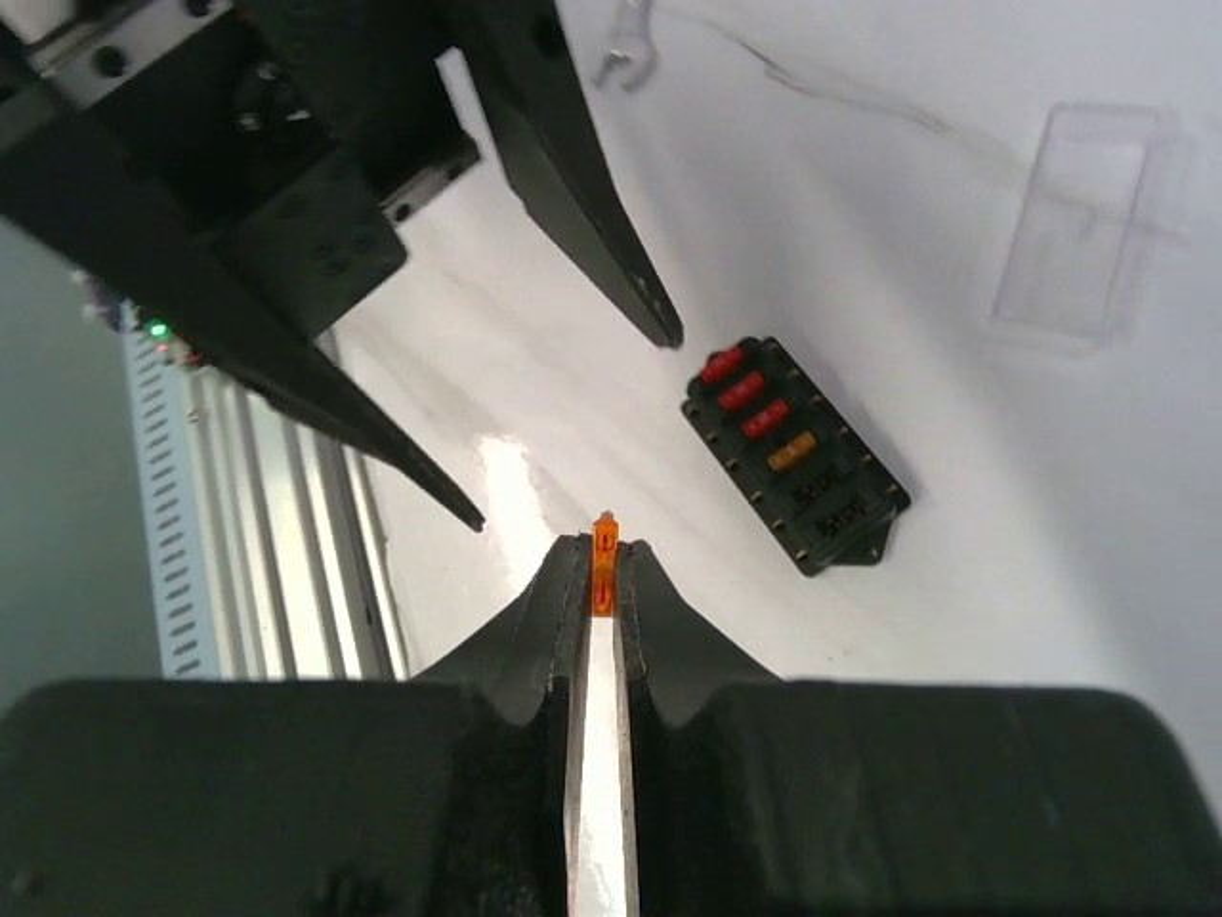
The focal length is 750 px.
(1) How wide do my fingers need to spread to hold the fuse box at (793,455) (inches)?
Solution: Approx. 1.9 inches.
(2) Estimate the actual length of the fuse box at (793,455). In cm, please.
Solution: Approx. 10.5 centimetres.
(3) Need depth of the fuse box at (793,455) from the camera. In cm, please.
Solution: Approx. 28.8 centimetres.
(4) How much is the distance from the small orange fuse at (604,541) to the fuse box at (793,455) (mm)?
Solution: Approx. 167 millimetres.
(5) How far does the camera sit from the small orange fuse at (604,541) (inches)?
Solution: Approx. 5.4 inches.
